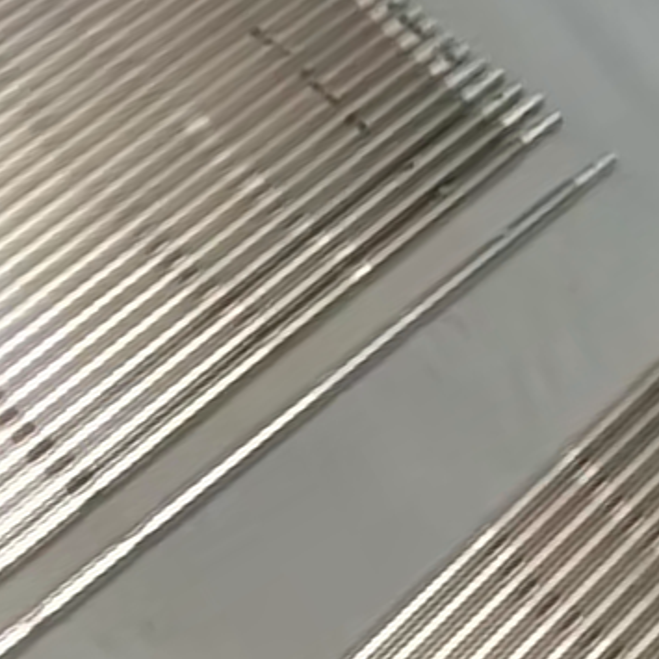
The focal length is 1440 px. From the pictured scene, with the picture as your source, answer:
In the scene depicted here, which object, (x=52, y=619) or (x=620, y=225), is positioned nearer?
(x=52, y=619)

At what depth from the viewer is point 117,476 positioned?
34.1 centimetres

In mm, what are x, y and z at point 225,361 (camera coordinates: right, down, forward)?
(-26, 8, 360)

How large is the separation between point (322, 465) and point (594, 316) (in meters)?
0.08

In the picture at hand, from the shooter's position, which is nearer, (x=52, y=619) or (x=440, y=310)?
(x=52, y=619)

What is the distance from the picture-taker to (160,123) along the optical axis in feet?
1.28

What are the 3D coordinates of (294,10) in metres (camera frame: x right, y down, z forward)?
(-0.010, -0.088, 0.412)

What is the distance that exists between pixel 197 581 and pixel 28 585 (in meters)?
0.04

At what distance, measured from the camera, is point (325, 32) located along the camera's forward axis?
0.41 metres

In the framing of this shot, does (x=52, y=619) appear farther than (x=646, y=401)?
No

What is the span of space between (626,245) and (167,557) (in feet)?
0.48

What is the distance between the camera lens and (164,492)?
0.34 metres

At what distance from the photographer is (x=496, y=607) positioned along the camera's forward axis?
0.33 meters

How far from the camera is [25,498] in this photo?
1.104 ft

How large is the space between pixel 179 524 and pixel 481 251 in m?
0.11

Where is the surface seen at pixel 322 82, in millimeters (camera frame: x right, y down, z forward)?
(-2, -66, 401)

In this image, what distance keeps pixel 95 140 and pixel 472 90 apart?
0.340ft

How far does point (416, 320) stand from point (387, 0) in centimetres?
10.0

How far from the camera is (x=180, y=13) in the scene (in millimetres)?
408

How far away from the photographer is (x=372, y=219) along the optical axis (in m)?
0.38

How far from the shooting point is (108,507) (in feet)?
1.10
